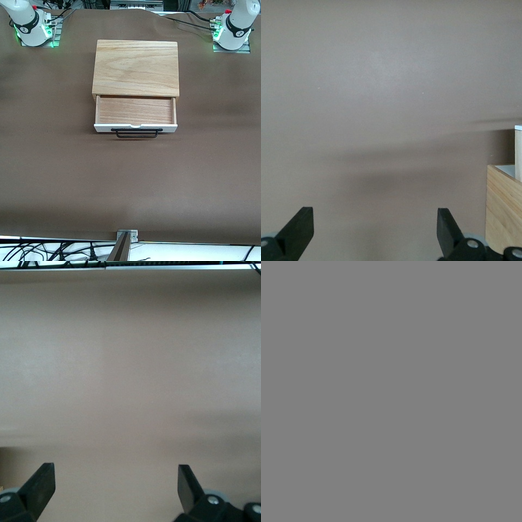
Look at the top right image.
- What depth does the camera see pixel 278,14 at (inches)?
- ~21 inches.
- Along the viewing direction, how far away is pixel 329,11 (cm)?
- ~53 centimetres.
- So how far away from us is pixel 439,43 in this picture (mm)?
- ~541 millimetres.
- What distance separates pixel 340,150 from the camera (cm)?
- ~58 centimetres.
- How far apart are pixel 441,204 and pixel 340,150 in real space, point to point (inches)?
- ~13 inches.
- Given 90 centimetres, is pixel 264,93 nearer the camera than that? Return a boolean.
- True
